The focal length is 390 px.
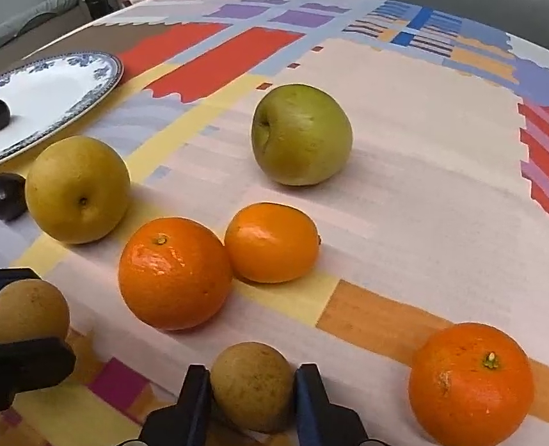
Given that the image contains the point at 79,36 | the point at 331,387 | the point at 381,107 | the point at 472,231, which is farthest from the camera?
the point at 79,36

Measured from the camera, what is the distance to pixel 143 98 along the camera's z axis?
276mm

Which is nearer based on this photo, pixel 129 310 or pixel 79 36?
pixel 129 310

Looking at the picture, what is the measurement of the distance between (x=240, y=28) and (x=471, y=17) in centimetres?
38.8

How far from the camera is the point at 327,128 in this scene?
168mm

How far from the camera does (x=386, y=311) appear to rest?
14.5 cm

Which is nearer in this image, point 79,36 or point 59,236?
point 59,236

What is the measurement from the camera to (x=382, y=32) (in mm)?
394

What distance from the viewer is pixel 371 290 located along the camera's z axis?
15.2cm

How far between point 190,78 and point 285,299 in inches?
8.64

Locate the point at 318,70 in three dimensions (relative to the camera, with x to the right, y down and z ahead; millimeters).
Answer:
(36, -125, 304)

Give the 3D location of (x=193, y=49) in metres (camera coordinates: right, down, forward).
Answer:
(-0.075, -0.168, 0.349)

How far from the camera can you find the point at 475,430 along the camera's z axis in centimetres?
8.9

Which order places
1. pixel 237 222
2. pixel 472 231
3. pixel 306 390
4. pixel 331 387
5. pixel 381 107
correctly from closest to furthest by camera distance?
1. pixel 306 390
2. pixel 331 387
3. pixel 237 222
4. pixel 472 231
5. pixel 381 107

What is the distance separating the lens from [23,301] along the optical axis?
0.102 m

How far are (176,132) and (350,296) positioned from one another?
15.1 cm

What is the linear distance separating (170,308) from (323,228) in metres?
0.081

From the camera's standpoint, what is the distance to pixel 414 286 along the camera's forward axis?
153mm

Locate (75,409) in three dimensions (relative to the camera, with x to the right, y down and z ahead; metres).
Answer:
(-0.070, 0.065, 0.115)

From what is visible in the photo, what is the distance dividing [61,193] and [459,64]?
0.361m

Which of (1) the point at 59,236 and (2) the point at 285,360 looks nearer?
(2) the point at 285,360

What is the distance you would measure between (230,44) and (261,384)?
33.4cm

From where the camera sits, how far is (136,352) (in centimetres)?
13.2
